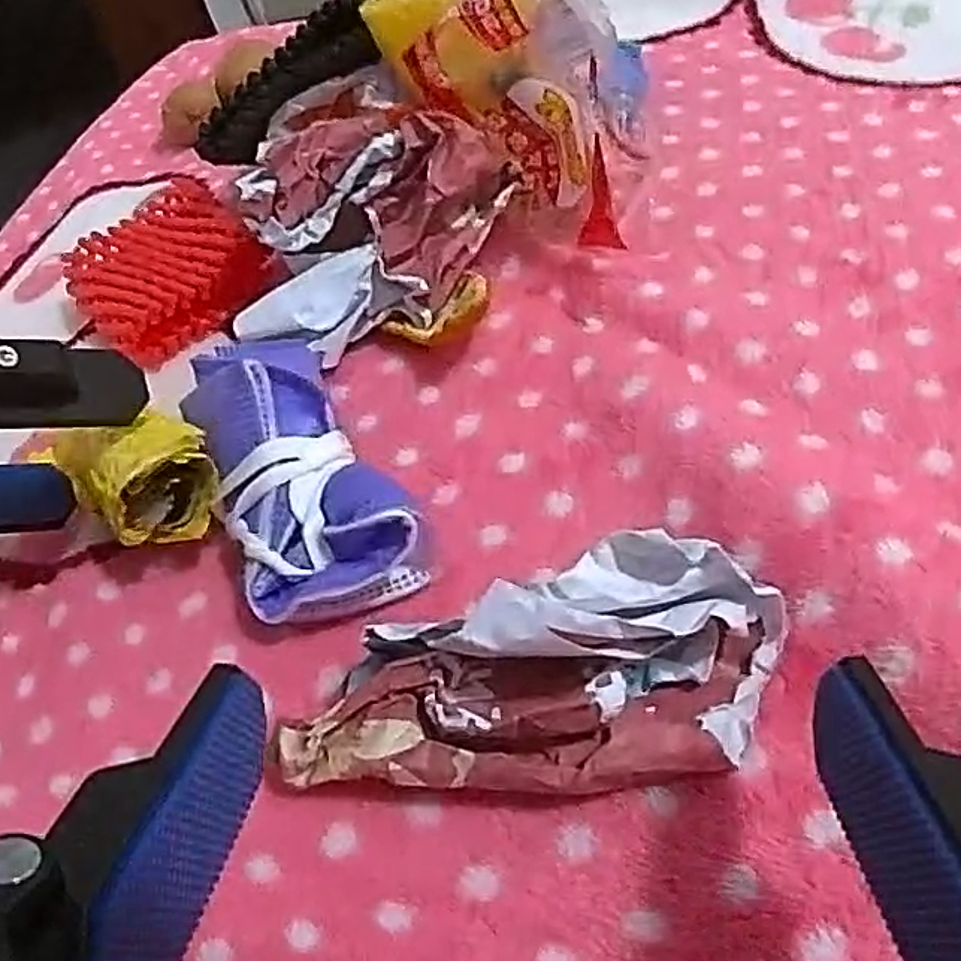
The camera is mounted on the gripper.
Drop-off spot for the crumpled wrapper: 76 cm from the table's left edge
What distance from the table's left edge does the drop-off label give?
The label gives 76 cm.
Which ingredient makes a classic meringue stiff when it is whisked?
Egg whites
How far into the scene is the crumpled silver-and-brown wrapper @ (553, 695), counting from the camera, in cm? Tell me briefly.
The depth is 14.4 centimeters.
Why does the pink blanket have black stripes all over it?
The pink blanket doesn't have black stripes all over it; it has white dots.
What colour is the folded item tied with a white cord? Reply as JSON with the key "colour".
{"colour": "purple"}
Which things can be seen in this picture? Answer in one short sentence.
There are crumpled wrappers, a red mesh item, a folded purple item with white cord, a yellow crumpled item, a black ridged item and blue-and-black gripper jaws on a pink blanket.
